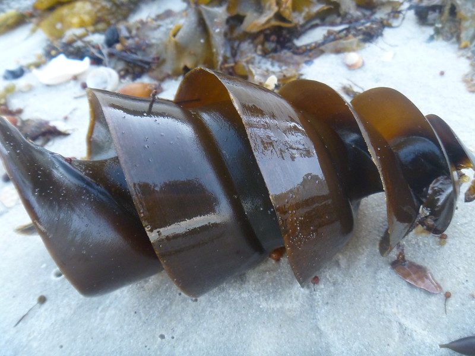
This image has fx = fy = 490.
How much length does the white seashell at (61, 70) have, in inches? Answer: Roughly 1.6 in
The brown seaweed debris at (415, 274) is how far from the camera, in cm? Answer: Roughly 22.2 cm
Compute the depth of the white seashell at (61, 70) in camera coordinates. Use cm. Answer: Roughly 34.4 cm
